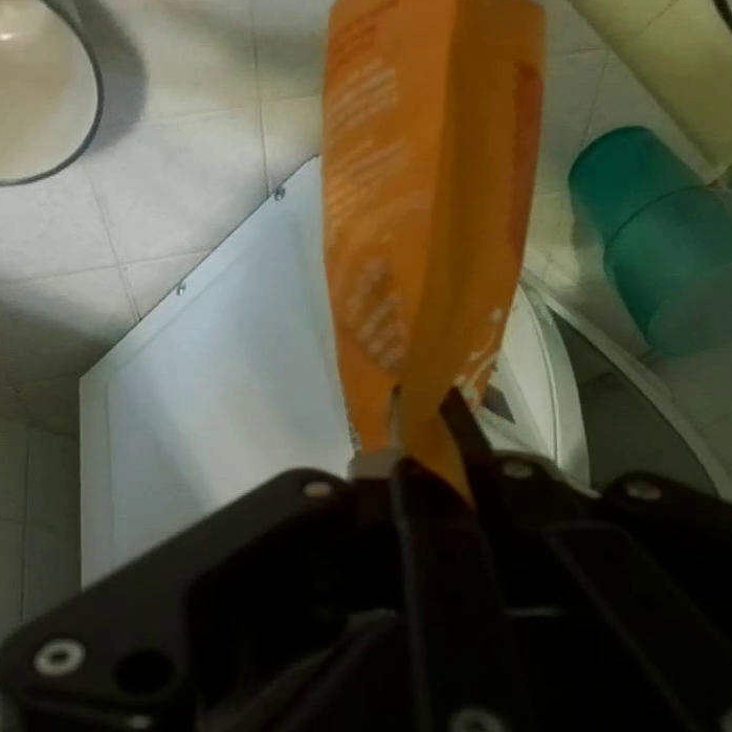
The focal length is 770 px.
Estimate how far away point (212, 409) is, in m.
0.452
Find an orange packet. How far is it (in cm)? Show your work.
Pixel: (433, 68)
Endpoints: (324, 231), (524, 240)
Apparent span = sqrt((524 - 324)^2 + (240 - 231)^2) = 200 px
Real span ≈ 3.9 cm
Distance = focal length * real span / apparent span = 770 * 3.9 / 200 = 15.0 cm
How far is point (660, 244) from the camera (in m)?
0.457
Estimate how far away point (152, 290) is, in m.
0.556
